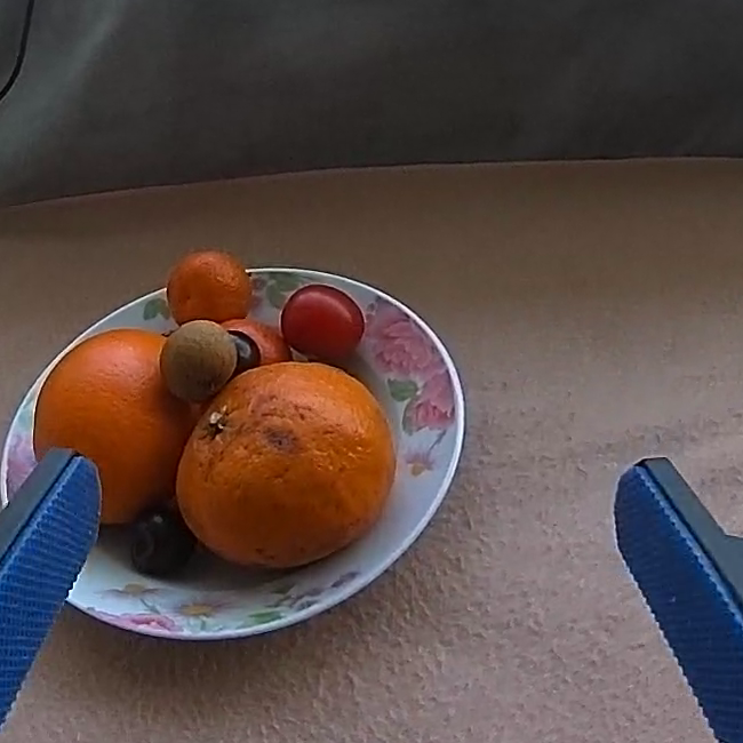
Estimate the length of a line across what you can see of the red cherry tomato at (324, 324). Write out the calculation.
True size ≈ 3.5 cm
Edge pixels: (284, 304), (360, 342)
Apparent size = sqrt((360 - 284)^2 + (342 - 304)^2) = 85 px
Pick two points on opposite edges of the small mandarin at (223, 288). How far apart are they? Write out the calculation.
True size ≈ 3.8 cm
Edge pixels: (167, 288), (254, 288)
Apparent size = 254 - 167 = 87 px
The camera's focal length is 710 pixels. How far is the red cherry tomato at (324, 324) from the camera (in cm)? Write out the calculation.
Distance from the camera = focal length * true size / apparent size = 710 * 3.5 / 85 = 29.2 cm
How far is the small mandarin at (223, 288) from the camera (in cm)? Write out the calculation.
Distance from the camera = focal length * true size / apparent size = 710 * 3.8 / 87 = 31.0 cm
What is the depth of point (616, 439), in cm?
25.9
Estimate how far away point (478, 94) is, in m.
0.391
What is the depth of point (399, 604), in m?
0.214
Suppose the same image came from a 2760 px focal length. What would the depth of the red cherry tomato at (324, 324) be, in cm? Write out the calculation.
Distance from the camera = focal length * true size / apparent size = 2760 * 3.5 / 85 = 113.6 cm
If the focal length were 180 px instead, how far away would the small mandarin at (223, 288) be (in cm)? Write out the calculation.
Distance from the camera = focal length * true size / apparent size = 180 * 3.8 / 87 = 7.9 cm
